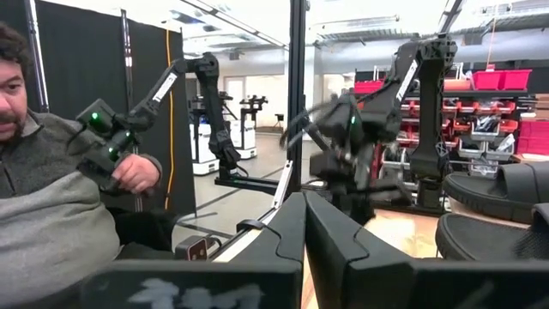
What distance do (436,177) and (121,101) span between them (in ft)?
6.861

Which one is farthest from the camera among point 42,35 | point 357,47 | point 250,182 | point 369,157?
point 357,47

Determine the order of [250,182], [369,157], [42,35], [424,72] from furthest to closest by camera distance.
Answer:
[42,35]
[250,182]
[424,72]
[369,157]

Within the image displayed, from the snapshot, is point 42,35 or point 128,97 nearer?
point 42,35

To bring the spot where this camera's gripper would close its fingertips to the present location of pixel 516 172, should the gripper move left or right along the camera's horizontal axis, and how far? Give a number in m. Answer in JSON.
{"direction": "right", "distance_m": 0.240}

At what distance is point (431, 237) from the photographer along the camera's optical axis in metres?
0.569

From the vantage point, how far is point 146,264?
0.034 metres

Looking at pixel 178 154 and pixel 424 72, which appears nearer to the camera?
pixel 424 72

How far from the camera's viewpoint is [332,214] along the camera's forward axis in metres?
0.083

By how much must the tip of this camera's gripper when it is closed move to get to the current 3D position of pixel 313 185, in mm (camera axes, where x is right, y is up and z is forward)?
(109, -75, 758)

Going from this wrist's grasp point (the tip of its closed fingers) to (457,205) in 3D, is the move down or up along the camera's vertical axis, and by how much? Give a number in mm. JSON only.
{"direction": "down", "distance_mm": 37}

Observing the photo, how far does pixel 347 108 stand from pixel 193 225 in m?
2.464

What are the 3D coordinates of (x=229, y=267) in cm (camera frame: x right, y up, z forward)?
(-0.6, -1.4, 3.4)

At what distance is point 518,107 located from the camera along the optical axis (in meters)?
1.962

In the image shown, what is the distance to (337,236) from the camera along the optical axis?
6.8cm

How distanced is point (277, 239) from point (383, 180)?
35.2cm

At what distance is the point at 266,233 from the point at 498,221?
1.023 ft

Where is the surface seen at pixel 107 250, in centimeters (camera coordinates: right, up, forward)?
(-44.7, -25.1, 73.2)

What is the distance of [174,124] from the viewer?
2.573 m

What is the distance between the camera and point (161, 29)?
2.286m

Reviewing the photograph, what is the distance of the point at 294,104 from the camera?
0.779 metres

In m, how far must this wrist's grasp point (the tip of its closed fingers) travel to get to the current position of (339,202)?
0.328

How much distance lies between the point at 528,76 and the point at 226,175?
213.3cm

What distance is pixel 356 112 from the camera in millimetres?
444

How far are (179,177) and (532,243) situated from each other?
8.897 ft

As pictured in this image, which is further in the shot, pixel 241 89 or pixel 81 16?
pixel 241 89

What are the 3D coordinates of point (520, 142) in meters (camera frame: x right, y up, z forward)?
(1.804, 0.096, 2.019)
